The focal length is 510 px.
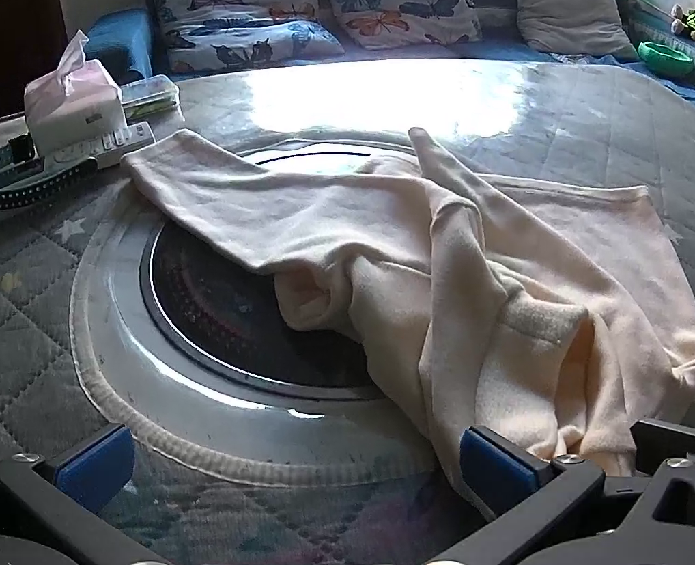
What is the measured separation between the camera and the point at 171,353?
0.246 m

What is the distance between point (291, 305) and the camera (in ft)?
0.836

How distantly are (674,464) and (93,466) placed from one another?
130mm

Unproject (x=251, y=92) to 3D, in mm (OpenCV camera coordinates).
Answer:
(-99, -204, 510)

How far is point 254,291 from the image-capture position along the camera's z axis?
28.1 centimetres

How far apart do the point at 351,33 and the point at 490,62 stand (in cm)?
134.7

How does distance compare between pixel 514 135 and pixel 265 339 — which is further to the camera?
pixel 514 135

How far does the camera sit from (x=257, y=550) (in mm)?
170

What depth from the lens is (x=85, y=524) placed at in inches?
2.61

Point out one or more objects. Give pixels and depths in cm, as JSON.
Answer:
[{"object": "round inset", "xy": [214, 304], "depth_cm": 27.3}]

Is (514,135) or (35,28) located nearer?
(514,135)

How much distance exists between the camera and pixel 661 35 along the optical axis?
6.316 ft

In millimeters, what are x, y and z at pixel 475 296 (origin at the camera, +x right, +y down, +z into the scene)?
(53, 5, 207)

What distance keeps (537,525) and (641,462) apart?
103 mm

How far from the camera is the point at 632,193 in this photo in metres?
0.341

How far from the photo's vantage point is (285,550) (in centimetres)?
17.1

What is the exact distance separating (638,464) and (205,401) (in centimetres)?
18.4

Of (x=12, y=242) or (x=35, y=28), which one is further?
(x=35, y=28)
